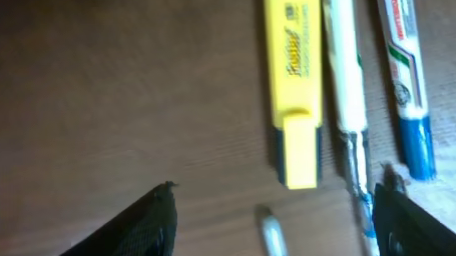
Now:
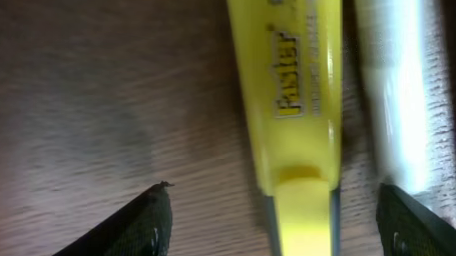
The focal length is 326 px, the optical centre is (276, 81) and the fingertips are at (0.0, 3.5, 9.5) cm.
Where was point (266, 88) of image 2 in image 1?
[282, 61]
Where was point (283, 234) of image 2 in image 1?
[286, 152]
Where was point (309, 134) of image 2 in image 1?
[303, 88]
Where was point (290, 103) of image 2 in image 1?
[294, 71]
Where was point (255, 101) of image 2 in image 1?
[275, 68]
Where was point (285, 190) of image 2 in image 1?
[289, 121]
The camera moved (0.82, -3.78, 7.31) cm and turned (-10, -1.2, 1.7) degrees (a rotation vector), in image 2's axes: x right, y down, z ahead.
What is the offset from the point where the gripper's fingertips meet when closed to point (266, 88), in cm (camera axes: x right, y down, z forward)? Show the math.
Match in image 1: (282, 61)
Lens distortion: small
Without the rotation = (282, 61) rotated by (10, 1.2, -1.7) degrees = (288, 2)
Parallax in y = 2 - 88 = -86 px
Pixels from centre = 2 - 81 = -79 px
Depth = (focal length * move down - pixels from centre * move ahead) / parallax = (326 * (-3.78) - (-79) * 7.31) / (-86) = (-1232.28 - (-577.49)) / (-86) = -654.79 / (-86) = 7.6 cm
Right of the camera = (x - centre x) * depth / focal length = (266 - 276) * 7.6 / 326 = -0.2 cm
Down from the camera = (y - centre y) * depth / focal length = (88 - 81) * 7.6 / 326 = 0.2 cm
From the fingertips = (right, down, depth) - fingertips = (-0.2, 0.2, 7.6) - (0.0, 3.5, 9.5) = (-0.2, -3.3, -1.9) cm
Would closing now pinch that exact spot? no
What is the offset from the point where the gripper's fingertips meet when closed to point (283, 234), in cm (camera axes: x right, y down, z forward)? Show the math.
Match in image 1: (286, 152)
Lens distortion: small
Without the rotation = (286, 152) rotated by (10, 1.2, -1.7) degrees = (294, 94)
Parallax in y = 94 - 234 = -140 px
Pixels from centre = 94 - 81 = 13 px
Depth = (focal length * move down - pixels from centre * move ahead) / parallax = (326 * (-3.78) - 13 * 7.31) / (-140) = (-1232.28 - 95.03) / (-140) = -1327.31 / (-140) = 9.5 cm
Right of the camera = (x - centre x) * depth / focal length = (283 - 276) * 9.5 / 326 = 0.2 cm
Down from the camera = (y - centre y) * depth / focal length = (234 - 81) * 9.5 / 326 = 4.5 cm
From the fingertips = (right, down, depth) - fingertips = (0.2, 4.5, 9.5) - (0.0, 3.5, 9.5) = (0.2, 1.0, 0.0) cm
Would closing now pinch that exact spot? yes
